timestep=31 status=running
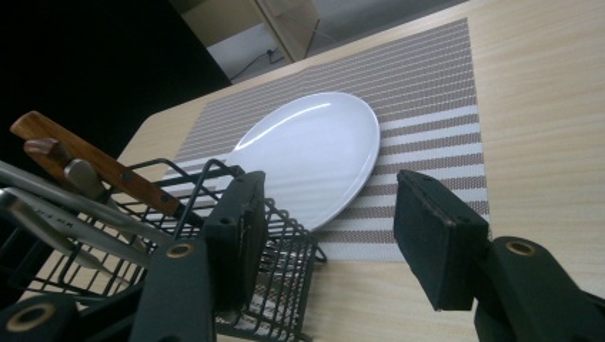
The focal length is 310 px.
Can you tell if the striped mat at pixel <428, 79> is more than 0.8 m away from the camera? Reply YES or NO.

NO

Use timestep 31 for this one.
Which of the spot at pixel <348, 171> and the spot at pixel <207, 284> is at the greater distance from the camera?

the spot at pixel <348, 171>

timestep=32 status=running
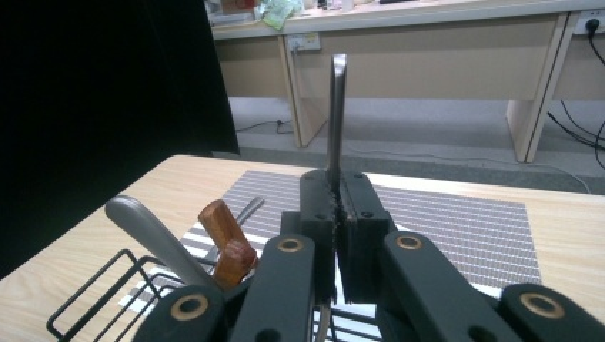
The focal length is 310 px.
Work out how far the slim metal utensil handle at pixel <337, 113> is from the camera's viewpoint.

0.091 m

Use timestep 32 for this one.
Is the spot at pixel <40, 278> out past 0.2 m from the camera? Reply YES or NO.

YES

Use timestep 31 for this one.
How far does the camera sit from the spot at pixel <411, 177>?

0.091 m

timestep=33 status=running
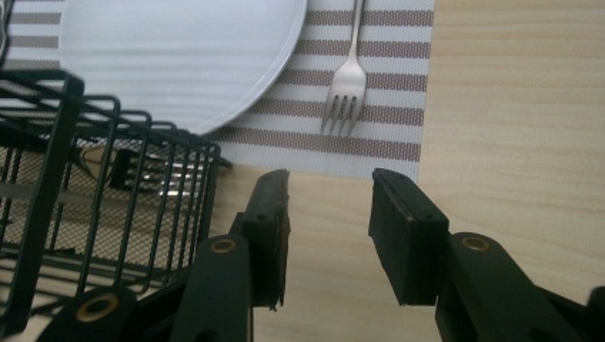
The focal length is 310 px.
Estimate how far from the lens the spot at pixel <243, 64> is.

0.221 m

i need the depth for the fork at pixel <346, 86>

0.205 m

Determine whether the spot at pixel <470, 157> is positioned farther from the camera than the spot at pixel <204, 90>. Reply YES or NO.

NO

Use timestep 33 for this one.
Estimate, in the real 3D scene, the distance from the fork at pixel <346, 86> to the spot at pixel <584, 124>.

0.138 m

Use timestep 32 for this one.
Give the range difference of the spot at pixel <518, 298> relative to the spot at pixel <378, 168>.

-1.623 m

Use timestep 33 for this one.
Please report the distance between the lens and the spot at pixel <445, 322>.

0.068 m

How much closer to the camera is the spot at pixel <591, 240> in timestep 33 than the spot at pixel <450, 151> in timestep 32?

1.569 m

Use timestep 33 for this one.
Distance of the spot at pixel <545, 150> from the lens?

0.177 m

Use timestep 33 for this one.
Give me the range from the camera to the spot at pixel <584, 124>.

0.175 m

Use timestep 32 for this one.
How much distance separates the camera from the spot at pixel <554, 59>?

1.262 m

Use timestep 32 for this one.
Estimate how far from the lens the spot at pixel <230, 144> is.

1.689 m

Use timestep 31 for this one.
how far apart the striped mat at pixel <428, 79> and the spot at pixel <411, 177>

0.282 m

